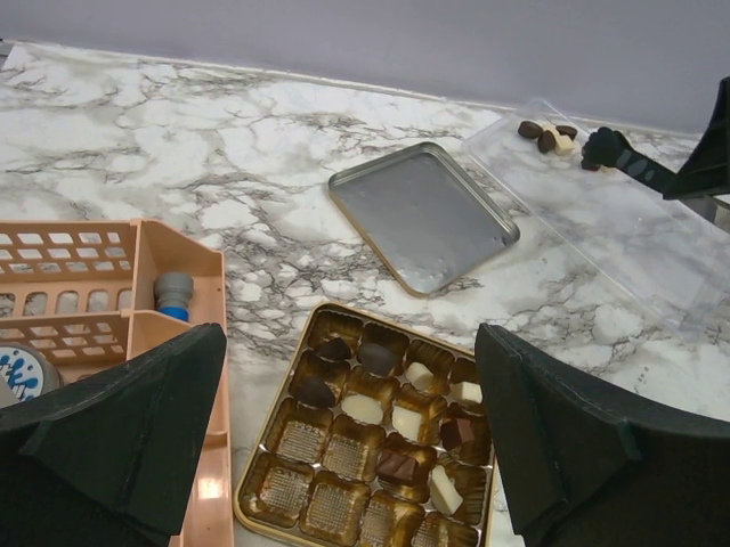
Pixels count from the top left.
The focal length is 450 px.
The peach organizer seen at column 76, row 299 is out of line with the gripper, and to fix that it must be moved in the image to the right.
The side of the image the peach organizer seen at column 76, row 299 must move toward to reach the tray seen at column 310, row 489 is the right.
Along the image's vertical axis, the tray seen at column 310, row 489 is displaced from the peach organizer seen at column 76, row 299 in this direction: down.
